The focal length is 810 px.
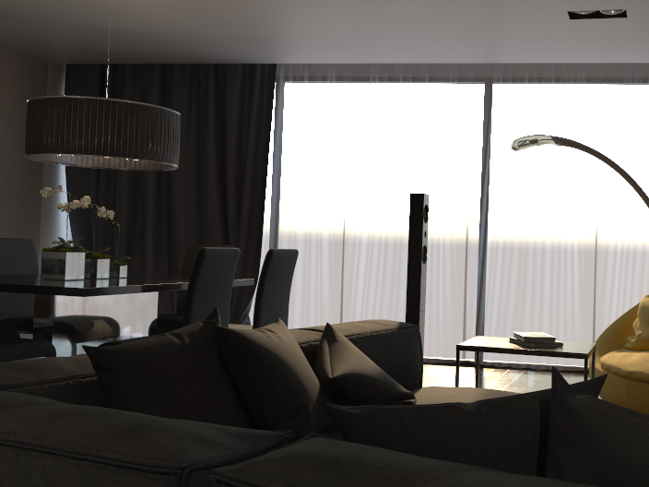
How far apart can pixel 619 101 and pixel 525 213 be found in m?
1.23

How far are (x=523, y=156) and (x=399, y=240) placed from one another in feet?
4.24

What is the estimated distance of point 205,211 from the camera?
7.40m

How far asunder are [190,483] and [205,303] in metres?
2.90

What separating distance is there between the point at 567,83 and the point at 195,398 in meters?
5.37

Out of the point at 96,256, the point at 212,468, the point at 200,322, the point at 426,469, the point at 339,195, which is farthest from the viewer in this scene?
the point at 339,195

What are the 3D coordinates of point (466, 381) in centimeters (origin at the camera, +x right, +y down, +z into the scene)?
(107, 105, 608)

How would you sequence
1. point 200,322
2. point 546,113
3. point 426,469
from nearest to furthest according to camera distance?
point 426,469 → point 200,322 → point 546,113

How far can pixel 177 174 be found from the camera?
24.5 feet

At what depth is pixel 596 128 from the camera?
6546mm

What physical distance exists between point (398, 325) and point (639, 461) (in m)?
2.41

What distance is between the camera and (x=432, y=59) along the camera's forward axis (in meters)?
6.38

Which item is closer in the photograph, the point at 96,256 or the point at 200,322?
the point at 200,322

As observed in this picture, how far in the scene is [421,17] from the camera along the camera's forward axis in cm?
524

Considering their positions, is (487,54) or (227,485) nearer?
(227,485)

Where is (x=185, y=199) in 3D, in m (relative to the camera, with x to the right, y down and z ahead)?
(-1.21, -0.39, 7.48)

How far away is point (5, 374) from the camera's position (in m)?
2.01

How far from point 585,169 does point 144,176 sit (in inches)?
152

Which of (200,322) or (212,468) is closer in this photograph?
(212,468)

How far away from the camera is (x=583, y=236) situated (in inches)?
259

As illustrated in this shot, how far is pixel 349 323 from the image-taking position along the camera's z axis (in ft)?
11.2

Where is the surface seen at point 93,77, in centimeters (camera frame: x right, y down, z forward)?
(-205, -150, 772)

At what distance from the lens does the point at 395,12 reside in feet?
17.0
